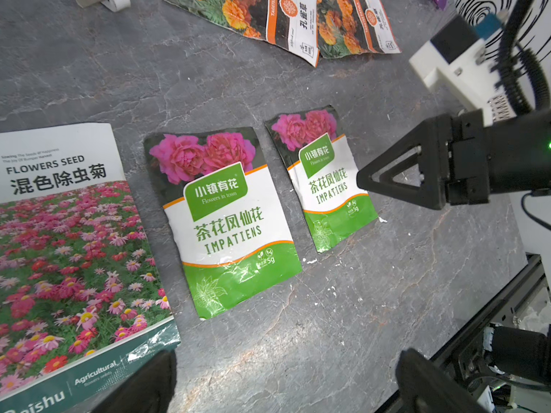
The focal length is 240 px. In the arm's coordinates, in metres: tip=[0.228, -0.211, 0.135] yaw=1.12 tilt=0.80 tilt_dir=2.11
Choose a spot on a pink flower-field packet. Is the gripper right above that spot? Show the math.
Pink flower-field packet: at (42, 258)
Where the gripper would land: (211, 308)
Error right in the picture ≈ -0.110 m
Error up in the picture ≈ 0.037 m
Picture right, in the arm's axes = (cos(yaw), sin(yaw)) = (cos(1.12), sin(1.12)) = (0.436, 0.900)
Picture up, in the arm's axes = (-sin(yaw), cos(yaw)) = (-0.900, 0.436)
Move = error right × picture right + error up × picture up = -0.110 × (0.436, 0.900) + 0.037 × (-0.900, 0.436) = (-0.081, -0.083) m
Goal = tip + move = (0.228, -0.211) + (-0.081, -0.083) = (0.147, -0.294) m
Distance to move = √((-0.081)² + (-0.083)²) = 0.116 m
Lined up (within 0.02 m)? 0.116 ≥ 0.02, so no
